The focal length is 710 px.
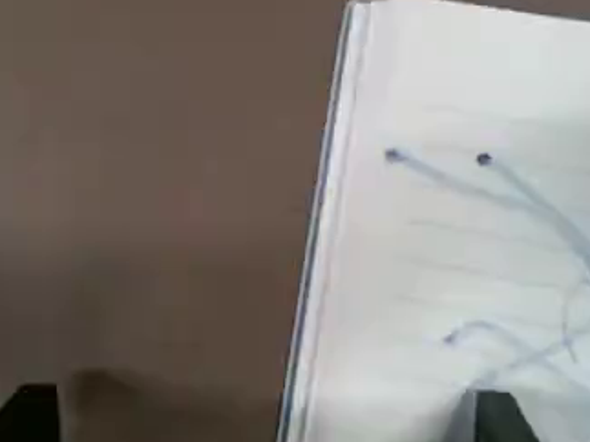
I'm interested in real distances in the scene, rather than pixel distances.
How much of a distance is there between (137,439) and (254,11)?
0.318ft

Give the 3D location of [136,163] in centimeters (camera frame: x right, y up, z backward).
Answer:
(-3.5, 1.3, -15.5)

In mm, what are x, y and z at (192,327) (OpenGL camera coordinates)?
(-22, -23, -156)

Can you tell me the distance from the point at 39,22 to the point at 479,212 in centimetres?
10.4

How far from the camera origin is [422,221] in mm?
147

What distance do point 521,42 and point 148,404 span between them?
111 mm

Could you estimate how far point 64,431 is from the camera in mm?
162

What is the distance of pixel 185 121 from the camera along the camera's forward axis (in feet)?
0.504

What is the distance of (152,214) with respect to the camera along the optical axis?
156 millimetres

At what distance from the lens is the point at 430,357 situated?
0.489 ft

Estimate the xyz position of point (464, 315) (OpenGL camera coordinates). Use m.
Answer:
(0.035, -0.019, -0.147)

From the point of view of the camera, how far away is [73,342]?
0.159 meters

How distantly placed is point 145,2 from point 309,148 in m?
0.048

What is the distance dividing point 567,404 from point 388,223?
0.052m

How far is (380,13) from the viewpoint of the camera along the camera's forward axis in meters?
0.146

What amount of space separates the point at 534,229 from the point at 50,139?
0.347 feet

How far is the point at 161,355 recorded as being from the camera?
15.8 centimetres

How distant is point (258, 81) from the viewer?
15.2 cm
